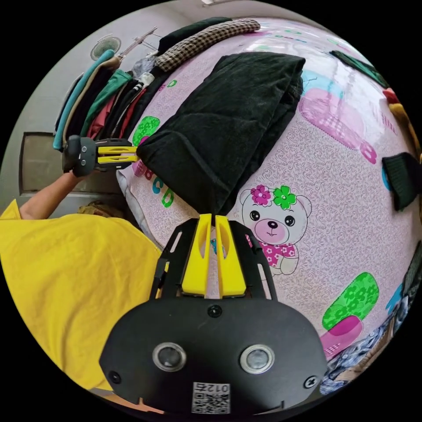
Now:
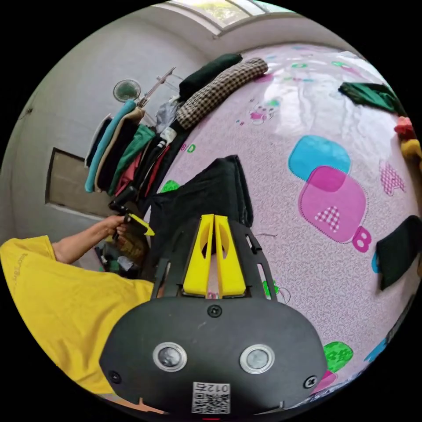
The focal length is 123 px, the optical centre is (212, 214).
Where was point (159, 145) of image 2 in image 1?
[135, 87]
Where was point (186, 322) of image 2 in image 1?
on the gripper
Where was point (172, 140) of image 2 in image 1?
[150, 84]
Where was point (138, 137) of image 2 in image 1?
[112, 81]
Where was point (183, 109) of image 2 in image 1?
[164, 55]
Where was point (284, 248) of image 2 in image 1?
[290, 149]
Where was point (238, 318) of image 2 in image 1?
on the gripper
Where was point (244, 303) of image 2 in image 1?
on the gripper
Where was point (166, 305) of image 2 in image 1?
on the gripper
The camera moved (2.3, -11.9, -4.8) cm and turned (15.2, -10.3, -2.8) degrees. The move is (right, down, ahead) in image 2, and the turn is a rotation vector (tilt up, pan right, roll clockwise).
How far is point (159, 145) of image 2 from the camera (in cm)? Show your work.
Match in image 1: (135, 87)
Lens distortion: too large to triangulate
Depth by eye ≈ 54.3 cm
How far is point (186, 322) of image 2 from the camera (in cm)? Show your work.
Match in image 1: it moves with the camera, so can't triangulate
Depth by eye ≈ 3.8 cm
